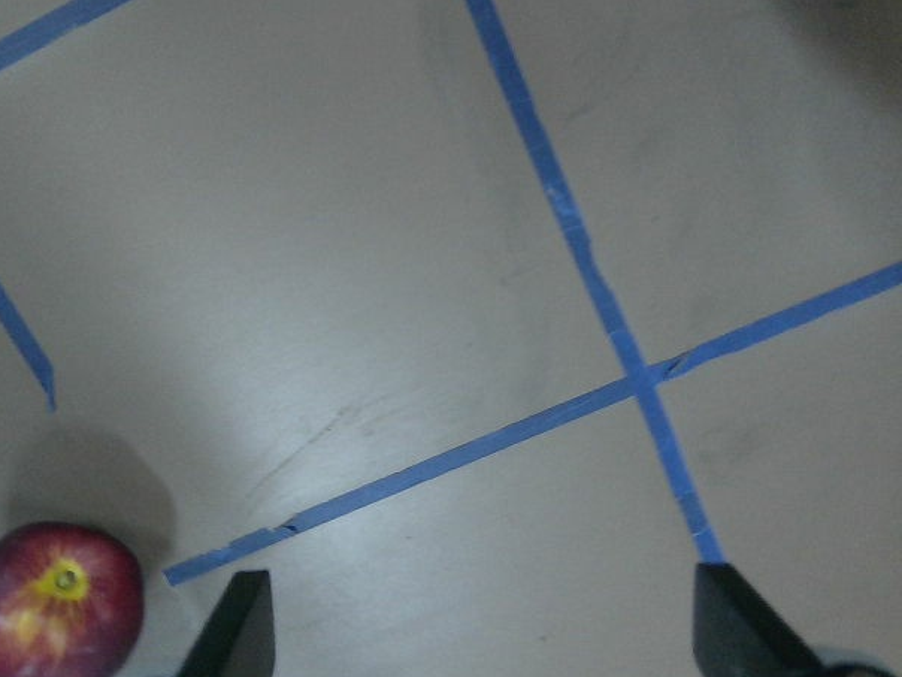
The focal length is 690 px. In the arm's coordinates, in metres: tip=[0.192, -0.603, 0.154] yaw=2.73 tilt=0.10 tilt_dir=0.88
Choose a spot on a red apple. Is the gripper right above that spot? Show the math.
Red apple: pixel (47, 610)
Spot straight below the gripper: (463, 389)
Offset right in the image ≈ -0.170 m
Offset up in the image ≈ -0.075 m
Image right, in the arm's axes = (cos(yaw), sin(yaw)) = (cos(2.73), sin(2.73)) = (-0.916, 0.400)
Image up, in the arm's axes = (-sin(yaw), cos(yaw)) = (-0.400, -0.916)
Move = offset right × image right + offset up × image up = -0.170 × (-0.916, 0.400) + (-0.075) × (-0.400, -0.916) = (0.186, 0.001) m
New position = tip + move = (0.192, -0.603) + (0.186, 0.001) = (0.378, -0.602) m
Length of the move = √(0.186² + 0.001²) = 0.186 m
Lined up (within 0.02 m)? 0.186 ≥ 0.02, so no
